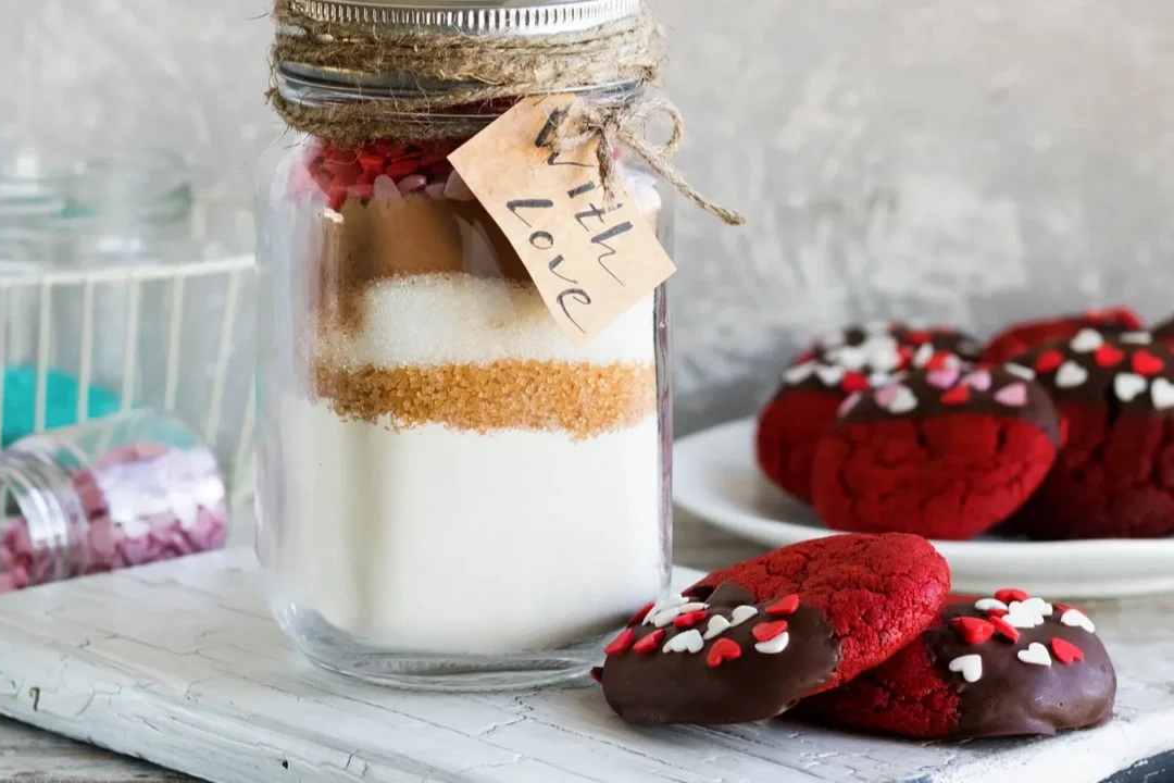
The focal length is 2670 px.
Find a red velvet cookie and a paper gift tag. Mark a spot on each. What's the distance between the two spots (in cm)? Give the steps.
Red velvet cookie: at (984, 678), depth ≈ 50.7 cm
Paper gift tag: at (563, 218), depth ≈ 52.3 cm
Gap across the image ≈ 11.9 cm
Depth gap = 52.3 - 50.7 = 1.6 cm
Straight-line distance = √(gap across the image² + depth gap²) = √(11.9² + 1.6²) = 12.0 cm
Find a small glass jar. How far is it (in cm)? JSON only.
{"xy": [79, 505], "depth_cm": 66.8}
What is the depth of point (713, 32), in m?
0.82
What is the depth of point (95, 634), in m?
0.59
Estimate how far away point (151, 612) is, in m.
0.61
